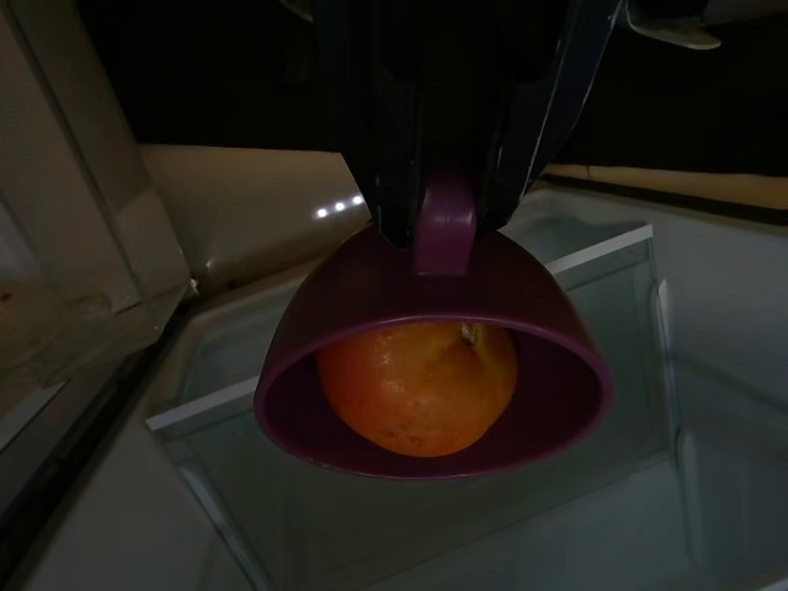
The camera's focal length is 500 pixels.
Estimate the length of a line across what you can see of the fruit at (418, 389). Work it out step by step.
Real size ~ 4.6 cm
Edge pixels: (328, 400), (516, 379)
Size in the image = sqrt((516 - 328)**2 + (400 - 379)**2) = 189 px
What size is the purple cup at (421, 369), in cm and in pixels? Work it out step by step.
Real size ~ 7.1 cm
Edge pixels: (302, 457), (550, 275)
Size in the image = sqrt((550 - 302)**2 + (457 - 275)**2) = 308 px
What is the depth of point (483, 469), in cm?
13.2
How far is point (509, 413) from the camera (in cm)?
13.6
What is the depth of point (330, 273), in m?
0.108
